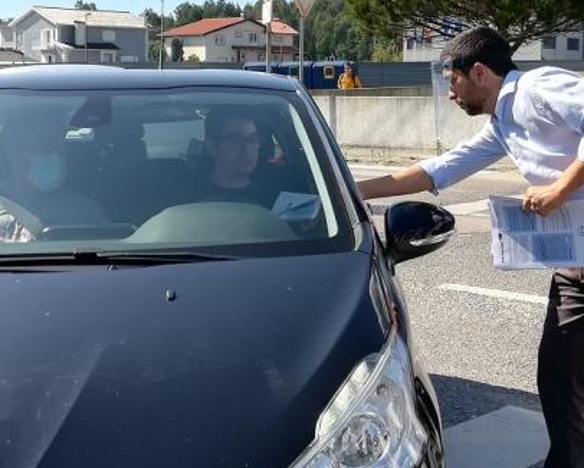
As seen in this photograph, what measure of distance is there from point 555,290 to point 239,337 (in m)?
1.65

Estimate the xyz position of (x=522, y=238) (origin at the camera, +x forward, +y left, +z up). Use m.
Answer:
(3.40, -0.73, -0.01)

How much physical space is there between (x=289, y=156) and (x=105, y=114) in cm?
61

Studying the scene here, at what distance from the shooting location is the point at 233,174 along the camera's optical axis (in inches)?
128

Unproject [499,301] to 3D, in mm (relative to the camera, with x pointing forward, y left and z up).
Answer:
(7109, -1364, -444)

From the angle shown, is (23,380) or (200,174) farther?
(200,174)

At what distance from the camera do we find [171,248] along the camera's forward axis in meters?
2.84

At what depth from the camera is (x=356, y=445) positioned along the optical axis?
2119 mm

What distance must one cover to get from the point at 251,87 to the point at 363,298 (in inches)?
55.4

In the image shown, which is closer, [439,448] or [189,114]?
[439,448]

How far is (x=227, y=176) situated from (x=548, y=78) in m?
1.09

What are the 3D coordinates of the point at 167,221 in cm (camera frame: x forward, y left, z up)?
(302, 34, 4)

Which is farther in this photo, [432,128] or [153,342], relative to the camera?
[432,128]

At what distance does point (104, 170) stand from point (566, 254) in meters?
1.42

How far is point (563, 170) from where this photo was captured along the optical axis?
3459 mm

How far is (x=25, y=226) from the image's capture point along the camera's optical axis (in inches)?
123

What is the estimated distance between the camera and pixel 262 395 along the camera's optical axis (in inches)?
84.3

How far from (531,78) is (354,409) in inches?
66.0

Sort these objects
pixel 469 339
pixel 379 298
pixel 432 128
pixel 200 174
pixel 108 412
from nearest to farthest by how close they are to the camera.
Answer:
pixel 108 412 → pixel 379 298 → pixel 200 174 → pixel 469 339 → pixel 432 128

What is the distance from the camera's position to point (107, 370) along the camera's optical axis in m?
2.22

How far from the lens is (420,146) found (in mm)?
20251

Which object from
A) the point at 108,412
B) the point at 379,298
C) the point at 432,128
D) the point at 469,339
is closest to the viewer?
the point at 108,412

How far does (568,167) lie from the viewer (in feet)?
10.9
